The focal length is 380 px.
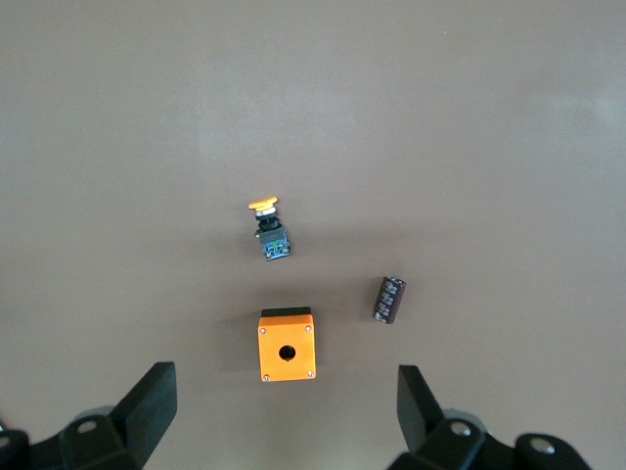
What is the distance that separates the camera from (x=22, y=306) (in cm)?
52.1

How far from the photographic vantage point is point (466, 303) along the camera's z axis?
1.844 feet

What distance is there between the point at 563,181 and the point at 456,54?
0.24 m

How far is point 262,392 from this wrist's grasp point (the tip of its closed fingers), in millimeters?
445

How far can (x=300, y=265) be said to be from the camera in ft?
1.76

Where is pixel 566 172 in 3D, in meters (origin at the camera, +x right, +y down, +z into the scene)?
(0.359, -0.091, 0.536)

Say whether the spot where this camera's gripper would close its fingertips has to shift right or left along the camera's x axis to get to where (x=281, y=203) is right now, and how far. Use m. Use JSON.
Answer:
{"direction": "left", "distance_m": 0.036}

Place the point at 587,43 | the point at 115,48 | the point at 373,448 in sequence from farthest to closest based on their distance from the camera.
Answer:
the point at 373,448 → the point at 587,43 → the point at 115,48

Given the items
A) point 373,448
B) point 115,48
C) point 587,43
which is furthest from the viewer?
point 373,448

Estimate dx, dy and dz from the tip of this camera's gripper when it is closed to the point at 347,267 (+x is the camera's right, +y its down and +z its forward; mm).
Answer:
(57, -15, 377)

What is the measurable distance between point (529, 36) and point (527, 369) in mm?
486

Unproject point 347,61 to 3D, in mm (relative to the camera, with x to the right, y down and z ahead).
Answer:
(42, -228, 490)

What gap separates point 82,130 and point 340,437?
0.57 meters

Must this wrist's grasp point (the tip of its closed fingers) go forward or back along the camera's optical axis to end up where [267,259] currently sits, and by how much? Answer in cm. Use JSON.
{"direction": "forward", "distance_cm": 34.2}

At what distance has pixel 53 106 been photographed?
18.79 inches

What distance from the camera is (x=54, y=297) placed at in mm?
521

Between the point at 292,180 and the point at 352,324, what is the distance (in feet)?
0.74

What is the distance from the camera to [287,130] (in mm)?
501

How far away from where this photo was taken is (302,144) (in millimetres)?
506

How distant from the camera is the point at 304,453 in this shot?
1.939ft

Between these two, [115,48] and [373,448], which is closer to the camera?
[115,48]

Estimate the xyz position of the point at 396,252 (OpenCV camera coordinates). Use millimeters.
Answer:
(116, 22, 541)

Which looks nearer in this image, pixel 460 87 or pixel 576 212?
pixel 460 87

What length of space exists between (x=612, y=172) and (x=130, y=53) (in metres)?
0.68

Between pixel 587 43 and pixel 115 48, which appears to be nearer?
pixel 115 48

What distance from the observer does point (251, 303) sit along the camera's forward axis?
542 millimetres

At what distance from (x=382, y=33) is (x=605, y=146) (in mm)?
355
